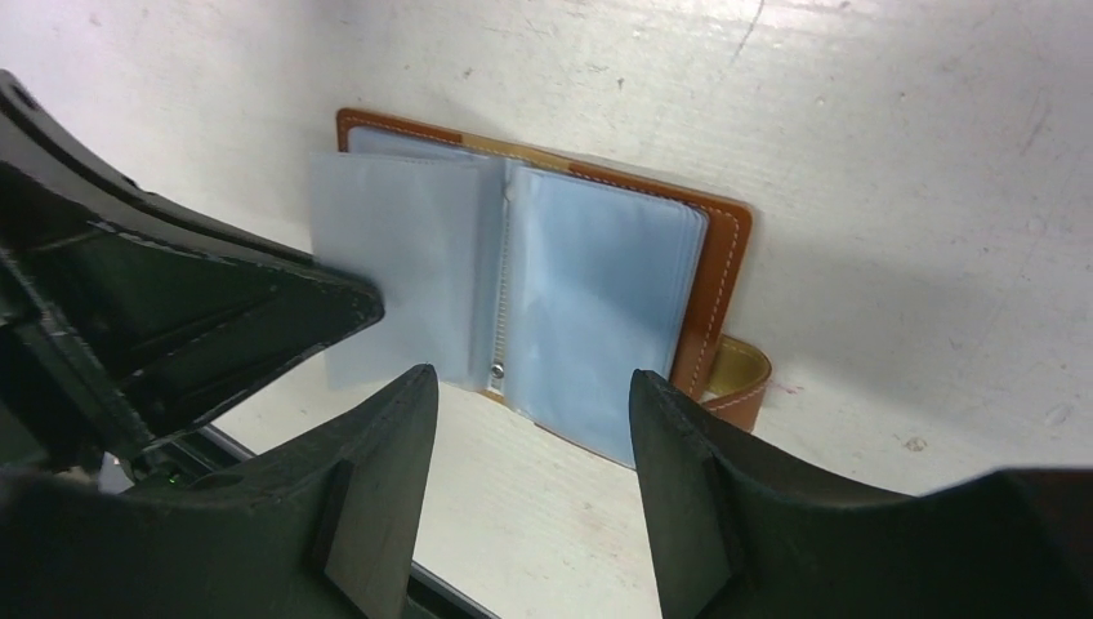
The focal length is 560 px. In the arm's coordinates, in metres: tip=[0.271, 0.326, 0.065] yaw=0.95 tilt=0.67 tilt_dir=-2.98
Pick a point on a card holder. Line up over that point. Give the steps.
Card holder: pixel (540, 252)
Spot straight below the gripper: (598, 317)
Error right in the picture: about -0.022 m
Error up in the picture: about 0.019 m
Picture right, in the arm's axes = (cos(yaw), sin(yaw)) = (cos(0.95), sin(0.95)) = (0.582, 0.813)
Picture up, in the arm's axes = (-sin(yaw), cos(yaw)) = (-0.813, 0.582)
Move = error right * picture right + error up * picture up = -0.022 * (0.582, 0.813) + 0.019 * (-0.813, 0.582) = (-0.028, -0.007) m
Target = tip + move = (0.271, 0.326) + (-0.028, -0.007) = (0.243, 0.319) m
Length of the move = sqrt((-0.028)^2 + (-0.007)^2) = 0.029 m
Lined up already (within 0.02 m)? 0.029 >= 0.02, so no
